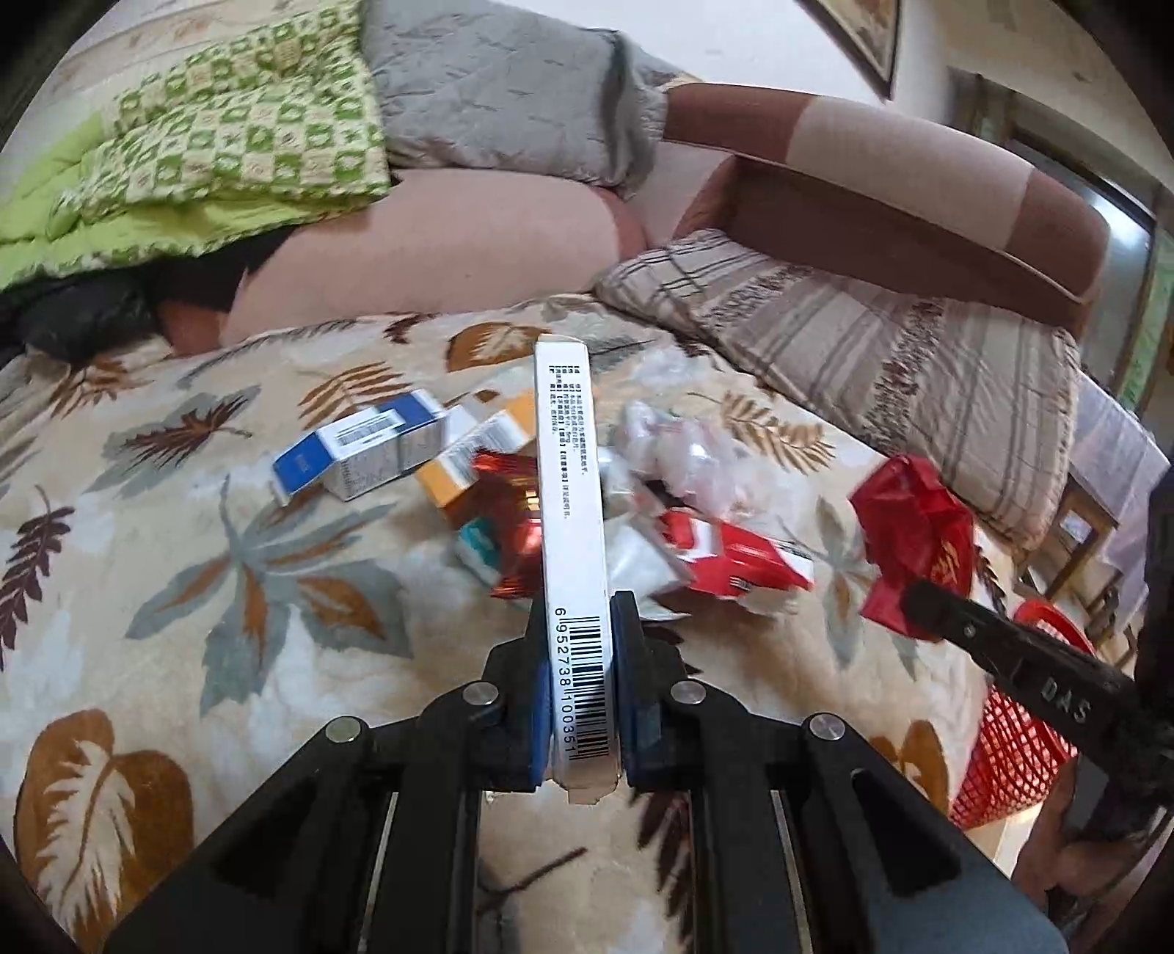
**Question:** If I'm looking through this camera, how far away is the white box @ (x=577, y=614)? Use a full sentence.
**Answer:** In this image, the depth of the white box @ (x=577, y=614) is roughly 9.9 centimeters.

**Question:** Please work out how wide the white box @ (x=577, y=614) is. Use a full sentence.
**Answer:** Edge to edge, the white box @ (x=577, y=614) spans 1.4 centimeters.

